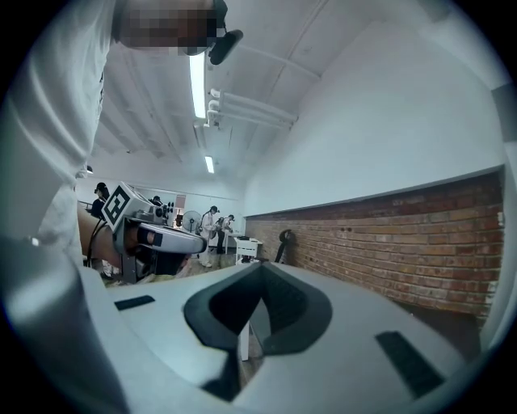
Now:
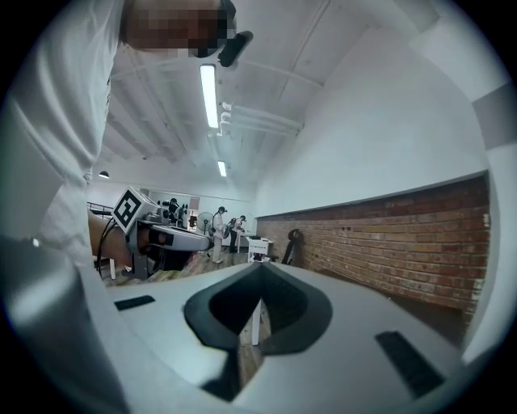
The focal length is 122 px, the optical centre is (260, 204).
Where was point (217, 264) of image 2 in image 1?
[206, 267]
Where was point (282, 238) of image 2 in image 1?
[272, 239]
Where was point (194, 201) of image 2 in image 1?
[180, 199]
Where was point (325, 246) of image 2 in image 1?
[322, 248]
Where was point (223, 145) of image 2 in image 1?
[211, 138]
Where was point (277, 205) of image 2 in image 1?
[267, 204]
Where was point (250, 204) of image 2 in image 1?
[238, 203]
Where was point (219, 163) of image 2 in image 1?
[206, 158]
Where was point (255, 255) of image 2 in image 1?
[243, 257]
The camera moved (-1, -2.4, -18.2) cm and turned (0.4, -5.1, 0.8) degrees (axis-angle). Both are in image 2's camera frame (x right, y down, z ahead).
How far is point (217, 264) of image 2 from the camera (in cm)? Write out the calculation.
Same point in image 1: (206, 267)
Lens distortion: too large to triangulate
Depth by eye ≈ 295.0 cm
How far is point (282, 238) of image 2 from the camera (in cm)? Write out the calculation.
Same point in image 1: (272, 239)
Lens distortion: small
With the camera's turn undone = (272, 239) rotated by (-0.4, 5.1, -0.8) degrees = (284, 240)
Parallax in x = 284 - 282 = 2 px, too small to triangulate
Depth by eye ≈ 247.9 cm
